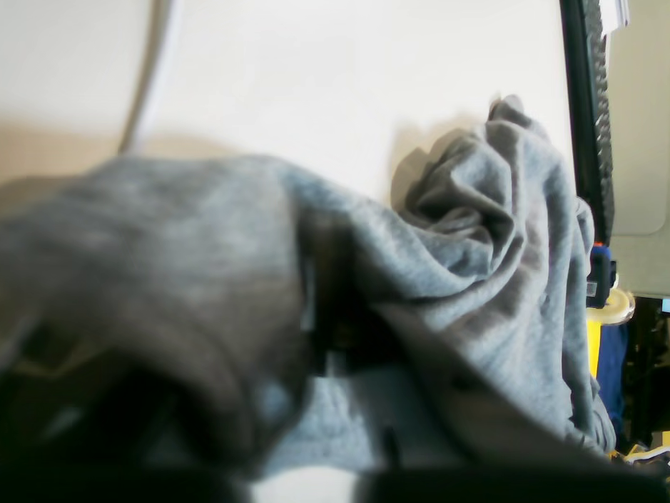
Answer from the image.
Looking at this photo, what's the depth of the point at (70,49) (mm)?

79 mm

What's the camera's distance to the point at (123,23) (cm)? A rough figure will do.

9 cm

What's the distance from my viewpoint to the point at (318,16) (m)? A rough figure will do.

0.14 m

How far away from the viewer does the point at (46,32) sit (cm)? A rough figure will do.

8 cm

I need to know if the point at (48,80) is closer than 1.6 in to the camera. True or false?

false

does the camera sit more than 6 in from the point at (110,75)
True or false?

false

